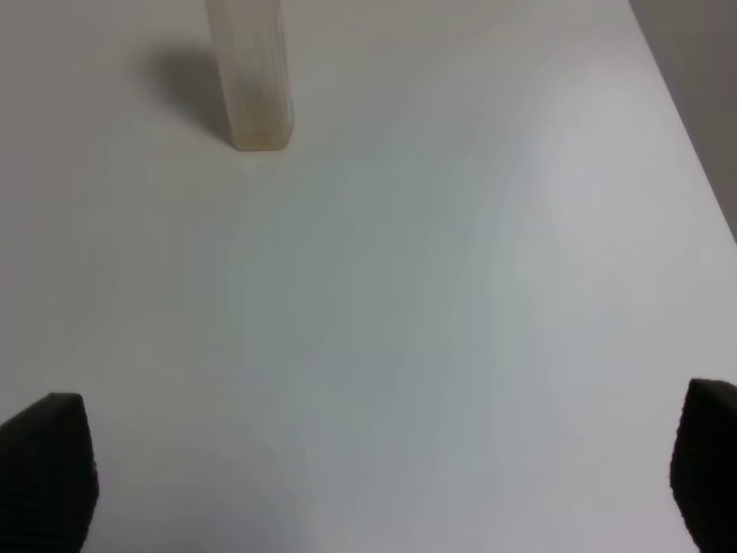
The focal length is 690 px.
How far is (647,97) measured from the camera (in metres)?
0.556

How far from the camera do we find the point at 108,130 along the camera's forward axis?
0.505 metres

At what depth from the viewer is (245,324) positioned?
0.409 meters

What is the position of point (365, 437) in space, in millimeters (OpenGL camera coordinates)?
(0, -83, -369)

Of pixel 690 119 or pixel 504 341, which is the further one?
pixel 690 119

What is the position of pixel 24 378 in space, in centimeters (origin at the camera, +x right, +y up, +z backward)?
(-18.6, -5.3, -38.2)

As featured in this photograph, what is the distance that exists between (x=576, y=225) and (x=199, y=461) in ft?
0.932

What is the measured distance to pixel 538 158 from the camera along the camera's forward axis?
0.508 metres

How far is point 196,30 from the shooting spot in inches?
22.95

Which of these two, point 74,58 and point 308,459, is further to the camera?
point 74,58

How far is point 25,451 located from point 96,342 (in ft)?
1.036

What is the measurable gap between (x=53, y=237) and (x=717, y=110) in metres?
0.689

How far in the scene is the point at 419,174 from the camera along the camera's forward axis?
493mm

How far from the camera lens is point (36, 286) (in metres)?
0.420

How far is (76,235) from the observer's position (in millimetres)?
445

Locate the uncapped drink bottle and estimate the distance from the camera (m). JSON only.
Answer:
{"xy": [249, 81], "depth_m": 0.449}

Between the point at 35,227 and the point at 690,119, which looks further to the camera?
the point at 690,119

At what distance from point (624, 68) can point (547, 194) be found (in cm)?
17.1
